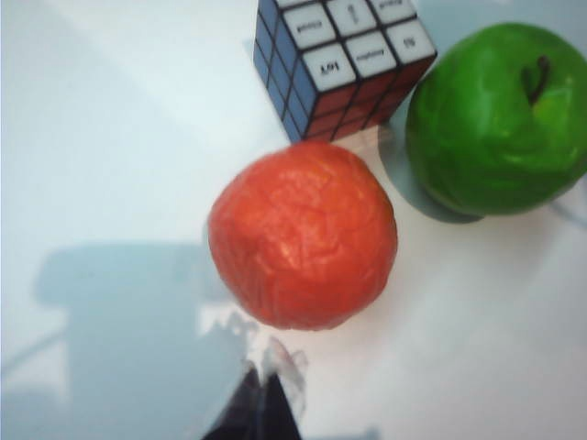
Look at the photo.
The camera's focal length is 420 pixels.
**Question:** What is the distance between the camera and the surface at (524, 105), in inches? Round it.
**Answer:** 6 inches

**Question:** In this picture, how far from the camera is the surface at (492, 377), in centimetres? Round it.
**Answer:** 20 centimetres

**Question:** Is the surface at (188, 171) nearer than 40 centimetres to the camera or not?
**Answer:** yes

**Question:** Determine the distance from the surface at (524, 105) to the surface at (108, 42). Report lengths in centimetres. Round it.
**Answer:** 19 centimetres

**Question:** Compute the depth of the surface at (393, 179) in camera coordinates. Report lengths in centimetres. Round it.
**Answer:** 22 centimetres

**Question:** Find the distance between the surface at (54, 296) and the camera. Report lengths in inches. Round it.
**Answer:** 7 inches

